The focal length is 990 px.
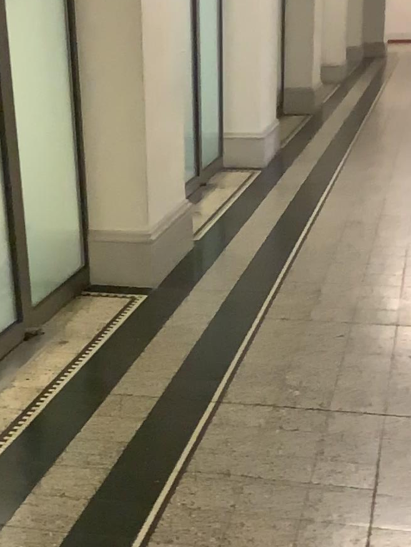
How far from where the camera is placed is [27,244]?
4487 mm

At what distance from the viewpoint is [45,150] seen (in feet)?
15.4

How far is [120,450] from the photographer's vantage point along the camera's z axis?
3297mm

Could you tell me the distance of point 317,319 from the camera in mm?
4560

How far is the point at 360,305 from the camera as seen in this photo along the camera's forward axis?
15.6ft

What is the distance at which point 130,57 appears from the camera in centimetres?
489

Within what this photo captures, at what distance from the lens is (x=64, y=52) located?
16.2 ft

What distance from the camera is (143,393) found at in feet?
12.4

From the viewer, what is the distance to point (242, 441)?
3.34 metres
